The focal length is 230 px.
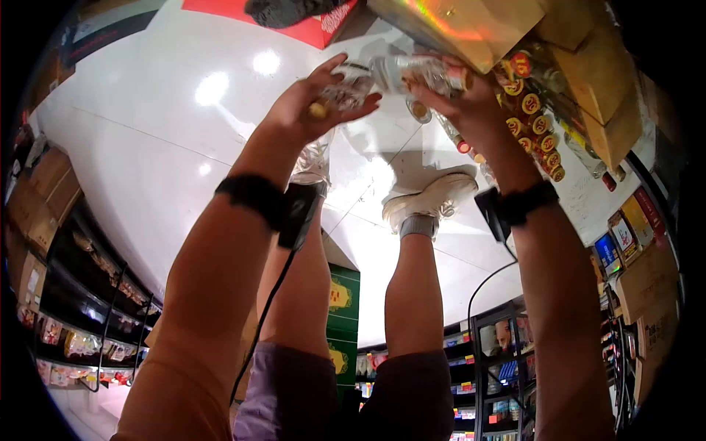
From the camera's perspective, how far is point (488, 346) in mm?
1417

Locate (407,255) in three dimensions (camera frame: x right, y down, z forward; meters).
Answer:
(0.140, 0.079, 0.530)

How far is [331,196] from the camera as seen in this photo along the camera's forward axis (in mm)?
670

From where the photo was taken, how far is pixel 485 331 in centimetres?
151.1

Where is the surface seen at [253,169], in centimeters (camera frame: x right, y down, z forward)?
(-10.0, -5.6, 21.6)

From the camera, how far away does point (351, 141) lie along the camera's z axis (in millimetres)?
519

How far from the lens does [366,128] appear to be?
19.32 inches

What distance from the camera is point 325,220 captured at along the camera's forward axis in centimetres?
75.8

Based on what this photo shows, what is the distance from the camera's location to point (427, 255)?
20.38 inches

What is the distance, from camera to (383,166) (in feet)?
1.887

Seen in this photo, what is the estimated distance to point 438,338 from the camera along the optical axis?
381 millimetres
